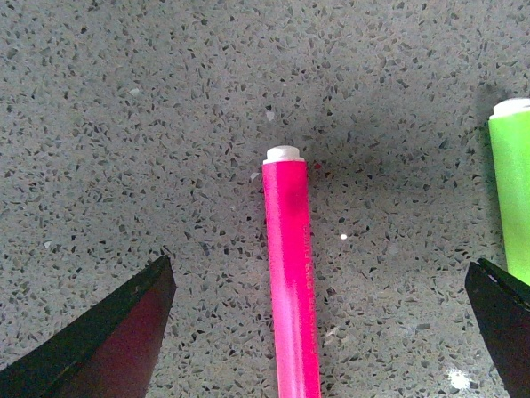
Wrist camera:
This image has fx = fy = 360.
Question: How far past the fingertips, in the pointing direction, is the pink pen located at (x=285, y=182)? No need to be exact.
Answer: 3 cm.

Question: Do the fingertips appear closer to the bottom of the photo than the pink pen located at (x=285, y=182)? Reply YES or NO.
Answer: YES.

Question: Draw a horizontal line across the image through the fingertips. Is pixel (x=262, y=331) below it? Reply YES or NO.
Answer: YES.

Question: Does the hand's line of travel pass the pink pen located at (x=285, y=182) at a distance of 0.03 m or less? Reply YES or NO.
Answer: YES.

